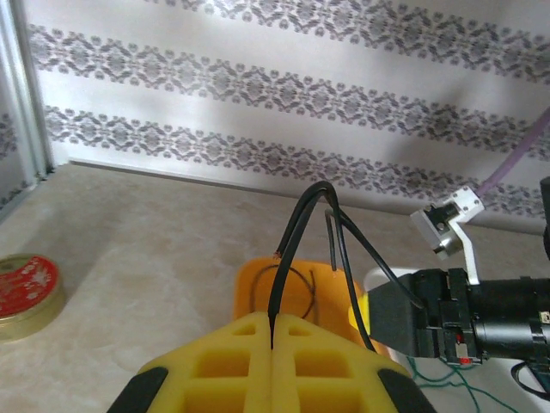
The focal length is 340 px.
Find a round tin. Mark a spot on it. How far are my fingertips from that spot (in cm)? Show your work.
Where the fingertips would meet: pixel (272, 332), depth ~ 9.4 cm
Round tin: pixel (31, 283), depth ~ 38.2 cm
Ahead = object depth - fingertip depth = 38.2 - 9.4 = 28.8 cm
Right of the fingertips ~ -27.2 cm
Down from the fingertips ~ 5.0 cm
Straight-line distance = sqrt(ahead**2 + right**2 + down**2) = sqrt(28.8**2 + (-27.2)**2 + 5.0**2) = 39.9 cm
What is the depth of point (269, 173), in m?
0.690
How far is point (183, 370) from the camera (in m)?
0.063
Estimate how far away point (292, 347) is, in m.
0.072
